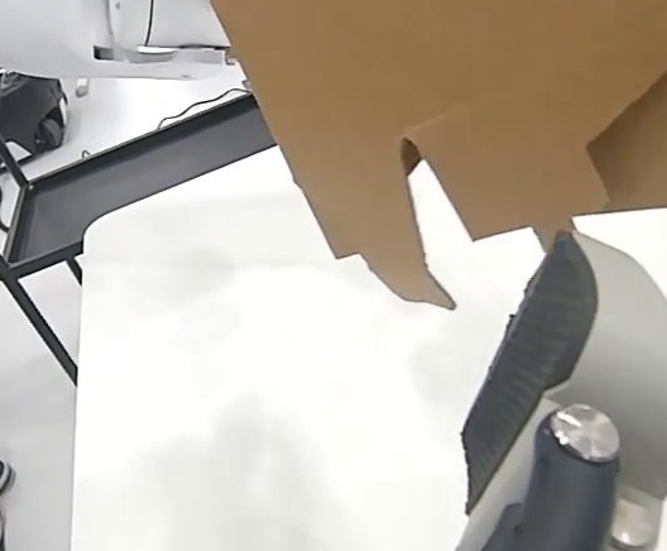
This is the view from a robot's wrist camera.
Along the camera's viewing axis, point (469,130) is 16.5 cm out.
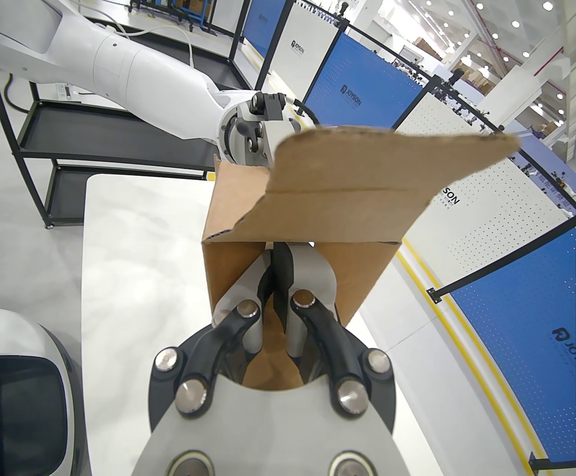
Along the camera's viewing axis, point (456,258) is 162.3 cm out.
